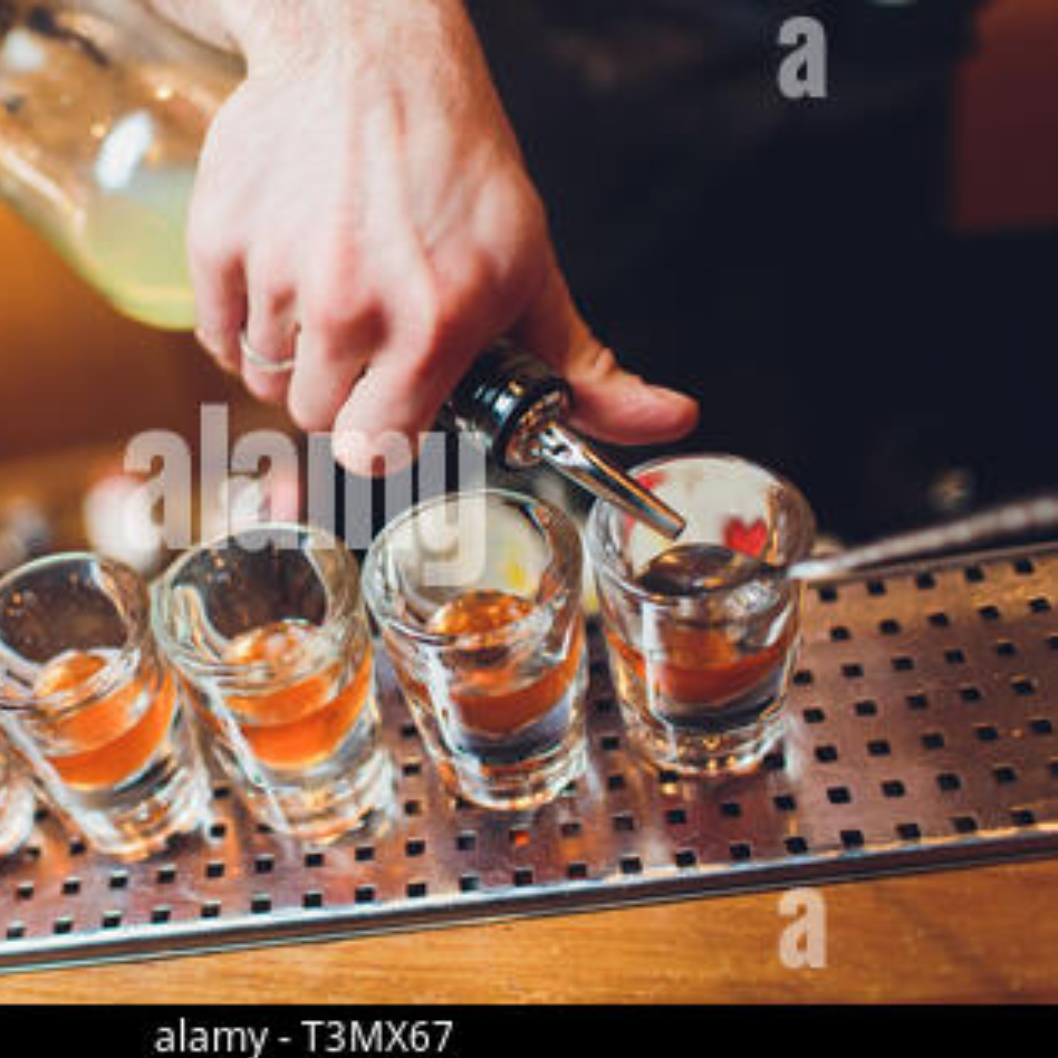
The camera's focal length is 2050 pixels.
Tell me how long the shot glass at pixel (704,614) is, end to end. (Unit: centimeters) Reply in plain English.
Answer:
End to end, the shot glass at pixel (704,614) spans about 6.8 cm.
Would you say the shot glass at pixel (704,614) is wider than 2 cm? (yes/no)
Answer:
Yes.
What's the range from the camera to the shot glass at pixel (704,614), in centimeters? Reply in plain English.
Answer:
The shot glass at pixel (704,614) is at a depth of 42.7 cm.
